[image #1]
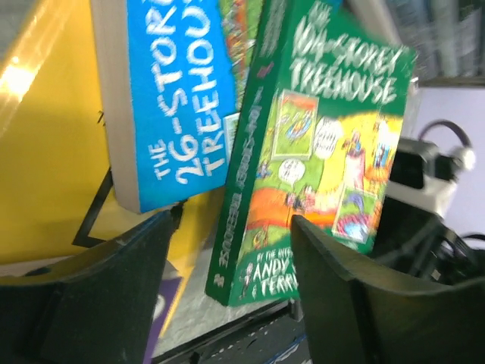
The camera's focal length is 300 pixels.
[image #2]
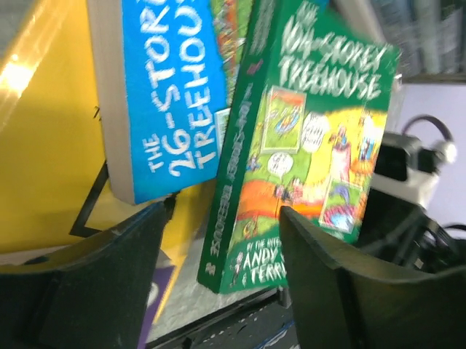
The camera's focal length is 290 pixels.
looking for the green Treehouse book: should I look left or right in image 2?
Right.
